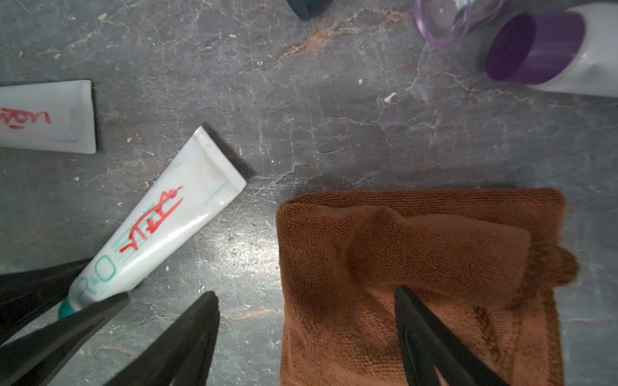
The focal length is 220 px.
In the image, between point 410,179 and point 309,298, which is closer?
point 309,298

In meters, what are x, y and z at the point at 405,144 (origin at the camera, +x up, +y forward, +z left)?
(0.025, 0.134, -0.063)

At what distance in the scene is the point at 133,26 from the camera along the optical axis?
0.150 meters

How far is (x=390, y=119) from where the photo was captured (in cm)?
13.3

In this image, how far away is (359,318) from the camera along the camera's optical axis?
11.3 centimetres

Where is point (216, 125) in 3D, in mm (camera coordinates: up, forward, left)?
(41, 150, 61)

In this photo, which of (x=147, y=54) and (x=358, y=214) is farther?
(x=147, y=54)

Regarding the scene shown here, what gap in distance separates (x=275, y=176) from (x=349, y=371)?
109mm

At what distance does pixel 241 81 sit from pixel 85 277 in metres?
0.163

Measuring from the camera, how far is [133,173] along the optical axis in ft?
0.536

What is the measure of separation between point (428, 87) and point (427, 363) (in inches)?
5.07

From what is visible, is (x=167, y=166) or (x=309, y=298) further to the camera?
(x=167, y=166)

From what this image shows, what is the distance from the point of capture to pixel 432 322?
0.244 feet

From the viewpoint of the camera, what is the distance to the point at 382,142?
13.5 centimetres

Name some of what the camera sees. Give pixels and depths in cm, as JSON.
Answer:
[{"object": "brown cloth", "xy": [435, 240], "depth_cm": 10.4}]

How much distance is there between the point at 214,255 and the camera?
162 mm

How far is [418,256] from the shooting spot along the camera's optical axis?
0.344 feet

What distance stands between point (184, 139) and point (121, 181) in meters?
0.062
